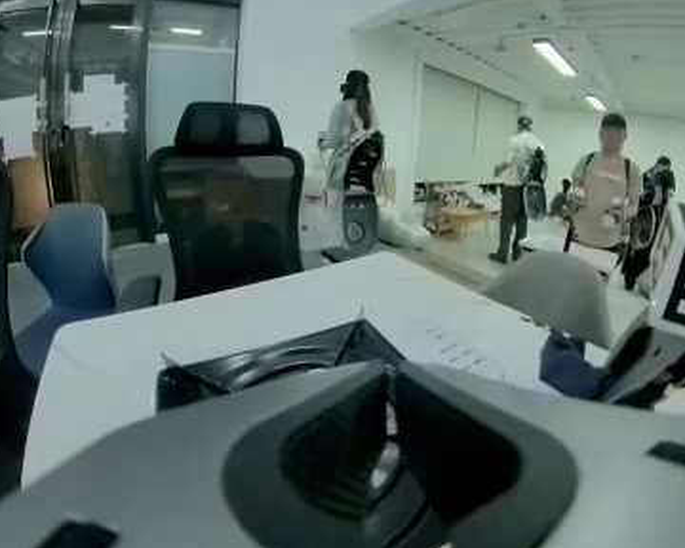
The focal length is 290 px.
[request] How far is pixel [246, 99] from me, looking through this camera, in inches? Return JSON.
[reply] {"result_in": 97.5}
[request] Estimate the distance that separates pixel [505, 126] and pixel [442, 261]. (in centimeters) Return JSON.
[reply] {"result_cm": 383.3}
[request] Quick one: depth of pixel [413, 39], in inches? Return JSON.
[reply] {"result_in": 115.7}
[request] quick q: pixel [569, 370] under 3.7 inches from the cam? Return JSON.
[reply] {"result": false}
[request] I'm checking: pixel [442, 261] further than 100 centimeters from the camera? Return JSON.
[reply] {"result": true}
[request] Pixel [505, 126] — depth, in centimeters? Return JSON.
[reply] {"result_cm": 460.5}
